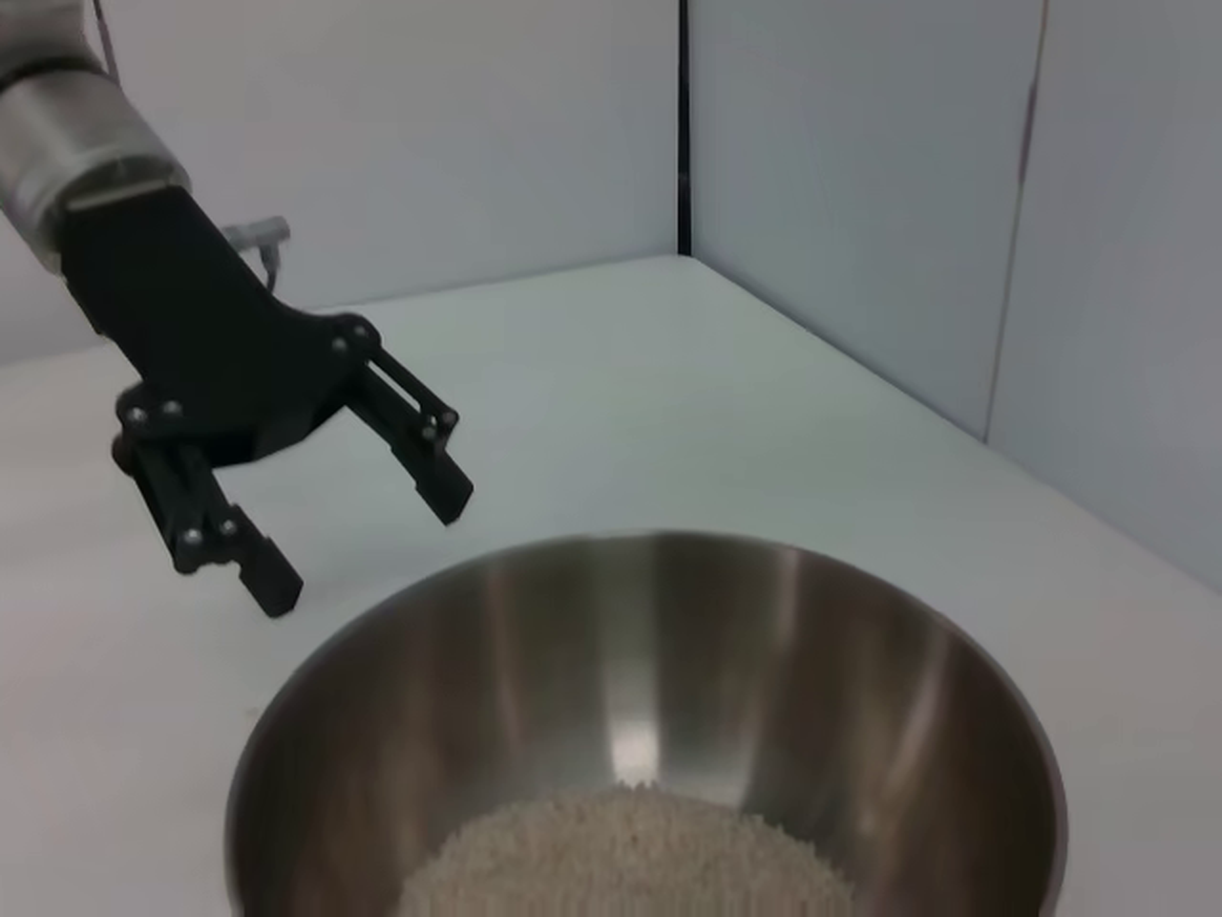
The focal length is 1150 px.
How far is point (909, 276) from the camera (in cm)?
68.9
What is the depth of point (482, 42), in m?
0.818
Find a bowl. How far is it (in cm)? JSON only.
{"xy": [650, 633], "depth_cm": 43.4}
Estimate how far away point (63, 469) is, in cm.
66.6
